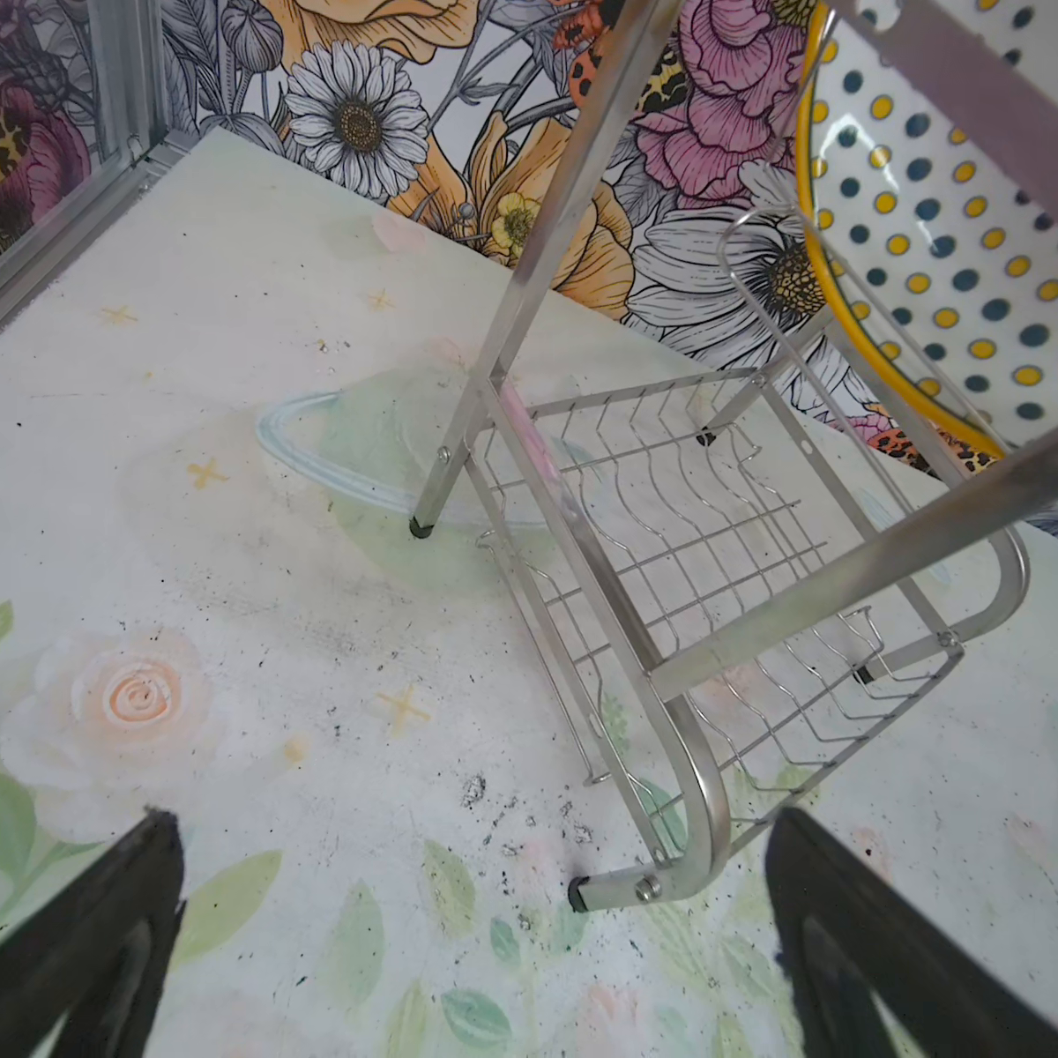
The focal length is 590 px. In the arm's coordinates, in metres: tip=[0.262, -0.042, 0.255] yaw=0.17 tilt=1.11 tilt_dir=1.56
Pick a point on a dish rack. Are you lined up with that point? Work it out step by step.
Dish rack: at (720, 641)
Spot straight below the gripper: (301, 923)
Error right in the picture ≈ 0.106 m
Error up in the picture ≈ 0.067 m
Picture right, in the arm's axes = (cos(yaw), sin(yaw)) = (cos(0.17), sin(0.17)) = (0.986, 0.169)
Picture up, in the arm's axes = (-sin(yaw), cos(yaw)) = (-0.169, 0.986)
Move = error right × picture right + error up × picture up = 0.106 × (0.986, 0.169) + 0.067 × (-0.169, 0.986) = (0.093, 0.084) m
Target = tip + move = (0.262, -0.042) + (0.093, 0.084) = (0.355, 0.042) m
Distance to move = √(0.093² + 0.084²) = 0.125 m
Lined up (within 0.02 m)? 0.125 ≥ 0.02, so no
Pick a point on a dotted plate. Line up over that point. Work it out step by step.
Dotted plate: at (1014, 314)
Spot straight below the gripper: (301, 923)
Error right in the picture ≈ 0.165 m
Error up in the picture ≈ 0.138 m
Picture right, in the arm's axes = (cos(yaw), sin(yaw)) = (cos(0.17), sin(0.17)) = (0.986, 0.169)
Picture up, in the arm's axes = (-sin(yaw), cos(yaw)) = (-0.169, 0.986)
Move = error right × picture right + error up × picture up = 0.165 × (0.986, 0.169) + 0.138 × (-0.169, 0.986) = (0.139, 0.164) m
Target = tip + move = (0.262, -0.042) + (0.139, 0.164) = (0.401, 0.122) m
Distance to move = √(0.139² + 0.164²) = 0.215 m
Lined up to begin with (within 0.02 m)? 0.215 ≥ 0.02, so no
